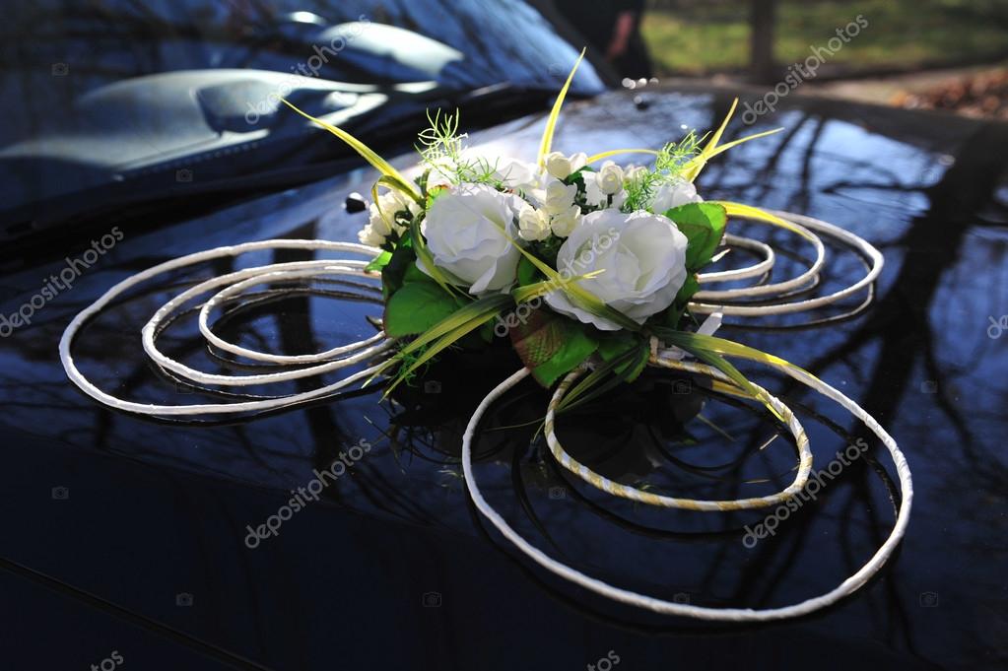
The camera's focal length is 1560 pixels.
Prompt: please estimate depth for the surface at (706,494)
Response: Its depth is about 0.881 m.

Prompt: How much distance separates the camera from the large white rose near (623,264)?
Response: Approximately 0.916 m.

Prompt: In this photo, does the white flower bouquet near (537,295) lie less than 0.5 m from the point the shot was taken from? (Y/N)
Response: N

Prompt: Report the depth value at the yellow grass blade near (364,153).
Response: It's 0.980 m away.

